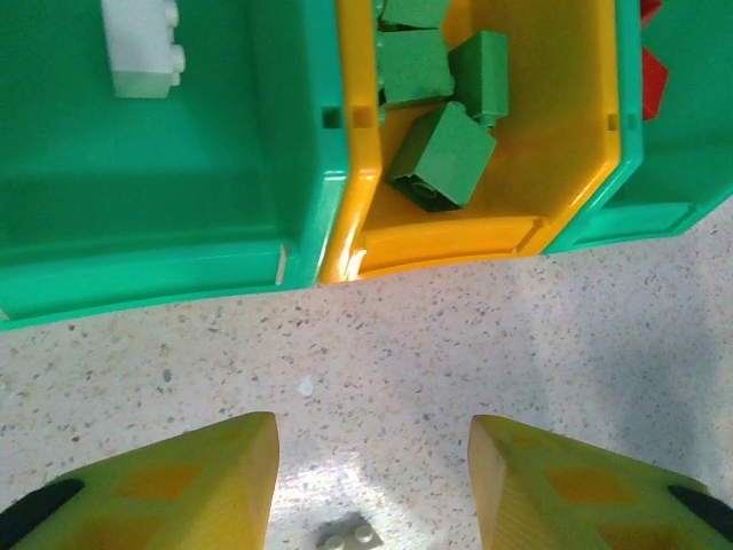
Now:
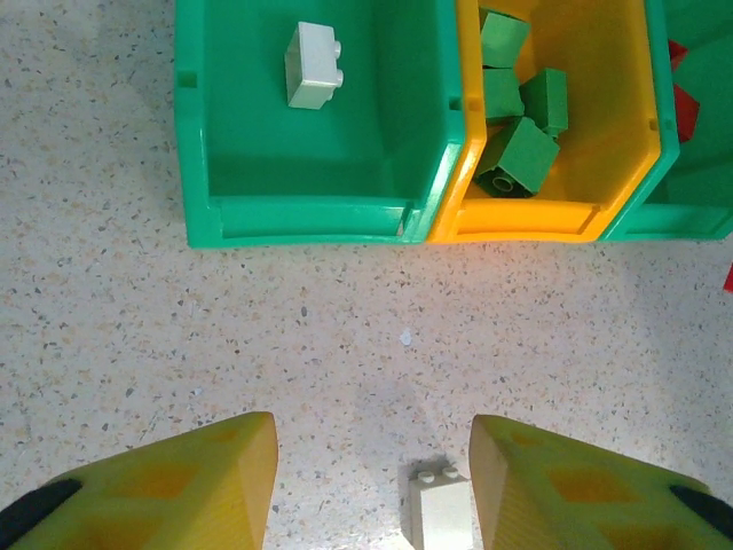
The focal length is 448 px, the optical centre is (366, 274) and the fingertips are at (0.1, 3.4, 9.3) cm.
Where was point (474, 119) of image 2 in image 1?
[362, 140]
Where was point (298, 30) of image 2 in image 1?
out of view
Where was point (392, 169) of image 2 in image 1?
[273, 181]
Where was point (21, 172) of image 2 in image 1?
out of view
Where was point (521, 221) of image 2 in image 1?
[443, 246]
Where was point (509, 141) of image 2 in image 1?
[430, 138]
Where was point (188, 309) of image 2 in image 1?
out of view
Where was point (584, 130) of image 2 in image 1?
[529, 117]
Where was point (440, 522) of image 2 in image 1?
out of view
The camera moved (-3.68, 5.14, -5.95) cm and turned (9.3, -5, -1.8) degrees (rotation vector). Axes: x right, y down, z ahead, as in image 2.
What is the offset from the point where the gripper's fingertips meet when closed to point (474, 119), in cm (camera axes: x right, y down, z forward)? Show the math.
In image 1: (362, 140)
Lens distortion: small
With the camera's turn undone = (362, 140) rotated by (-9.3, 5, 1.8) degrees = (404, 216)
Parallax in y = 216 - 119 = 97 px
Pixels from centre = 216 - 274 = -58 px
Depth = (focal length * move down - pixels from centre * move ahead) / parallax = (448 * 5.14 - (-58) * (-5.95)) / 97 = (2302.72 - 345.1) / 97 = 1957.62 / 97 = 20.2 cm
Right of the camera = (x - centre x) * depth / focal length = (474 - 366) * 20.2 / 448 = 4.9 cm
Down from the camera = (y - centre y) * depth / focal length = (119 - 274) * 20.2 / 448 = -7.0 cm
From the fingertips = (right, down, depth) - fingertips = (4.9, -7.0, 20.2) - (0.1, 3.4, 9.3) = (4.8, -10.4, 10.9) cm
Between the fingers? no
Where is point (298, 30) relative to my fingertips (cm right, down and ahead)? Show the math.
In image 1: out of view, so can't triangulate
Depth by eye ≈ 22.5 cm
Right of the camera ≈ -3.5 cm
Down from the camera ≈ -12.4 cm
From the fingertips = (right, down, depth) - fingertips = (-3.5, -12.4, 22.5) - (0.1, 3.4, 9.3) = (-3.6, -15.8, 13.2) cm
Between the fingers? no
